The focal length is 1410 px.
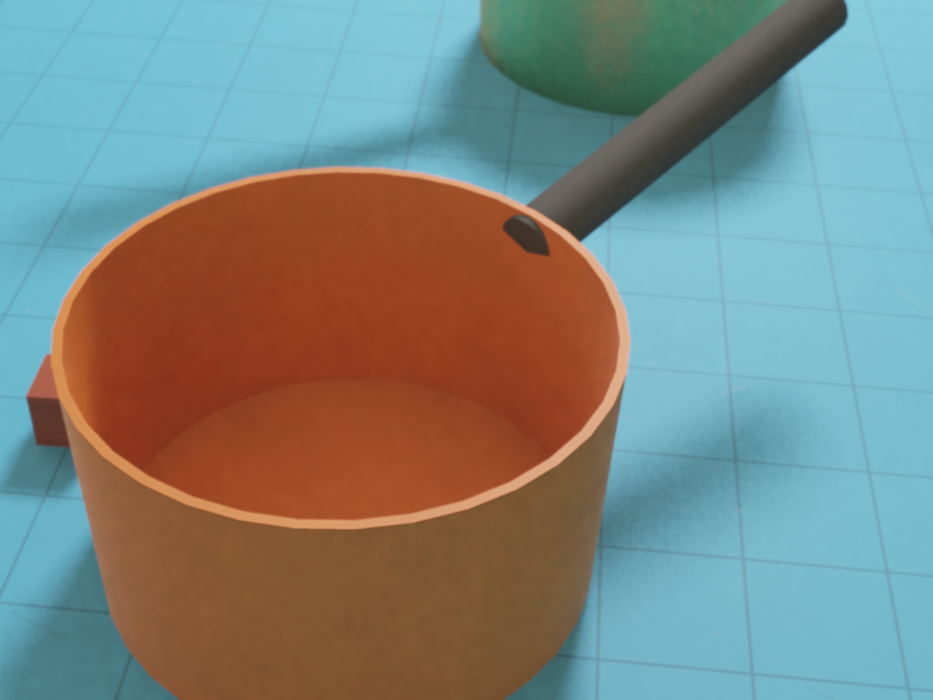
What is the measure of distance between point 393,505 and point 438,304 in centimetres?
7.6

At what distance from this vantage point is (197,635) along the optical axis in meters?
0.398

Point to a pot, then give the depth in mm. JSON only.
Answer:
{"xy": [368, 411], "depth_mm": 526}

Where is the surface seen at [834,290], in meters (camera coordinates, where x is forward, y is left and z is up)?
(0.601, -0.156, 0.025)

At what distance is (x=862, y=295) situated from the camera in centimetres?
59.8

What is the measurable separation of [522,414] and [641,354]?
0.072 metres

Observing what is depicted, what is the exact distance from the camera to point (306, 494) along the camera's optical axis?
1.613 ft

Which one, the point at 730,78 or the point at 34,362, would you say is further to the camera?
the point at 34,362

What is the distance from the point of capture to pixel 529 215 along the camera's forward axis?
1.536 feet

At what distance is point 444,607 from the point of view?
386mm

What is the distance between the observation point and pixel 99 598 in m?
0.458

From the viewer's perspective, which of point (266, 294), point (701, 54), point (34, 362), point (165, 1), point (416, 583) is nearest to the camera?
point (416, 583)

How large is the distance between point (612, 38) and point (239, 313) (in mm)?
270

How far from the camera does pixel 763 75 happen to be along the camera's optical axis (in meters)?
0.519

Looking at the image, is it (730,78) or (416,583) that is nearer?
(416,583)

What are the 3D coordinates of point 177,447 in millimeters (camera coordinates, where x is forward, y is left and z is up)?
(508, 104, -35)

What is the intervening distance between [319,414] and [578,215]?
0.125 m

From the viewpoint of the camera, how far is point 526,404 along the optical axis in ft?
1.677
